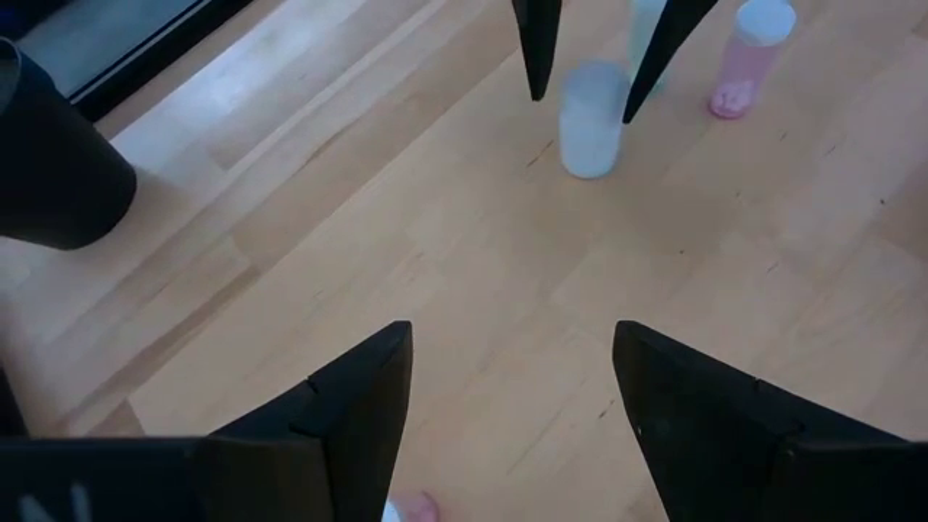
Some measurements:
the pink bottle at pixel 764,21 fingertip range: 226 mm.
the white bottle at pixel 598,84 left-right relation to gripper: Right.
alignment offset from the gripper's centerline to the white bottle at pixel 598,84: Right: 54 mm / up: 60 mm.
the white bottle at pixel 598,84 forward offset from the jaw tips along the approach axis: 154 mm.
